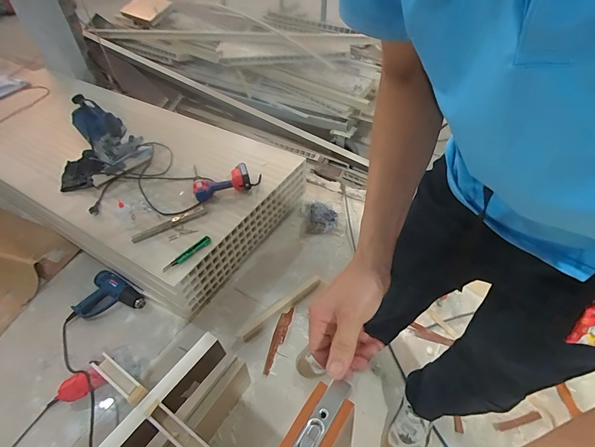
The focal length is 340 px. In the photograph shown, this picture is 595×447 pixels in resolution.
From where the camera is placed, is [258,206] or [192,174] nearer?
[258,206]

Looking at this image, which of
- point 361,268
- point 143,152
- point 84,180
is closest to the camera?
point 361,268

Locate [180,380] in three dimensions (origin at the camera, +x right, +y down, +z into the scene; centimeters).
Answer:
(-30.1, 40.2, 86.3)

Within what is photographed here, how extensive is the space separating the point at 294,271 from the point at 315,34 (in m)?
1.738

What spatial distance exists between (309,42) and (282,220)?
1.401 metres

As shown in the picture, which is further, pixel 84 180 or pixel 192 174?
pixel 192 174

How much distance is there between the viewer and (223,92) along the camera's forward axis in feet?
7.508

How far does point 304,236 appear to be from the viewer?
1.535m

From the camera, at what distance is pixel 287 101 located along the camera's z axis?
223.1 centimetres

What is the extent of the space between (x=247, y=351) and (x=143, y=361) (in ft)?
1.172

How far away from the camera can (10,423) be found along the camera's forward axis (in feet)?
3.654

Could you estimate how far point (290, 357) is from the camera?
1159 mm

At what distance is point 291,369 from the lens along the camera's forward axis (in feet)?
3.735

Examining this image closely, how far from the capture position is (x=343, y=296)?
14.13 inches

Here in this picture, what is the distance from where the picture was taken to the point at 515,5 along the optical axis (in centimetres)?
19.1

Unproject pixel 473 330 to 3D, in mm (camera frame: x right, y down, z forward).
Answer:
(368, 225, 705)

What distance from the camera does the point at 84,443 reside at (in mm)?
1009

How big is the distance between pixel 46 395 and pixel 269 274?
2.827 ft

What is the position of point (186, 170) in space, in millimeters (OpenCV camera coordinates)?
(-539, -255, 1633)

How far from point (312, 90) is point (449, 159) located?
1700mm

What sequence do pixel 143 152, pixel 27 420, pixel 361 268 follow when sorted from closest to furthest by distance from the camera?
1. pixel 361 268
2. pixel 27 420
3. pixel 143 152

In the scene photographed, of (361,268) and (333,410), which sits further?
(361,268)

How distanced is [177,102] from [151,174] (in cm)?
111.0
